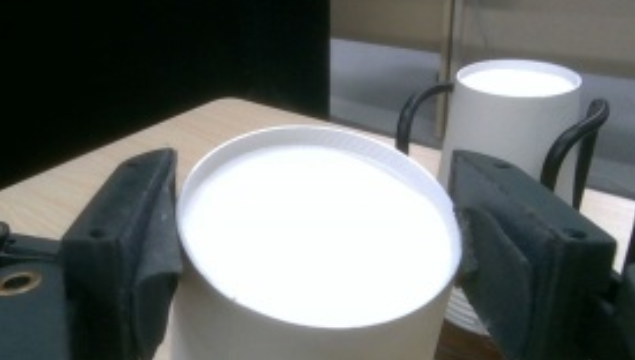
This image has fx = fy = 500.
Please tell me the depth of the cup at pixel (312, 264) as seen from the camera. A rough figure will do.
Roughly 85mm.
Need depth of the surface at (192, 137) from the camera. A rough figure will do.
Roughly 539mm.
How far does the surface at (365, 40) lie from the point of view of this shot? A rough figure will do.
Roughly 1996mm.
What's the depth of the surface at (580, 47) in this frame? A rough figure will do.
Roughly 1529mm.
Estimate depth: the surface at (211, 77). A rough figure will do.
Roughly 1349mm.
